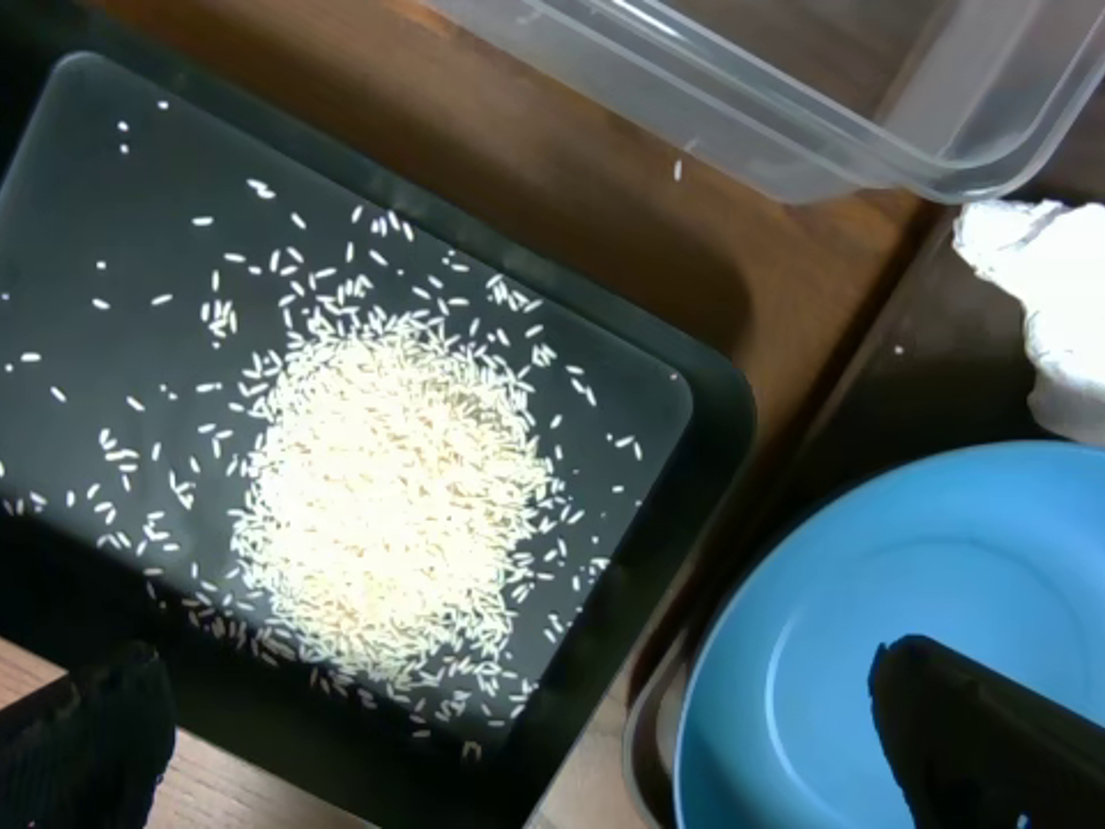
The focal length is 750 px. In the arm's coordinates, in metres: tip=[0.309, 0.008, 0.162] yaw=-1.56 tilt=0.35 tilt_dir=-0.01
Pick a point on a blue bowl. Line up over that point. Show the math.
Blue bowl: pixel (1046, 553)
Where the gripper would land: (511, 459)
Offset right in the picture ≈ 0.187 m
Offset up in the picture ≈ -0.030 m
Picture right, in the arm's axes = (cos(yaw), sin(yaw)) = (cos(-1.56), sin(-1.56)) = (0.011, -1.000)
Picture up, in the arm's axes = (-sin(yaw), cos(yaw)) = (1.000, 0.011)
Move = offset right × picture right + offset up × picture up = 0.187 × (0.011, -1.000) + (-0.030) × (1.000, 0.011) = (-0.028, -0.187) m
Goal = tip + move = (0.309, 0.008) + (-0.028, -0.187) = (0.281, -0.179) m
Distance to move = √((-0.028)² + (-0.187)²) = 0.189 m
Lined up already (within 0.02 m)? 0.189 ≥ 0.02, so no
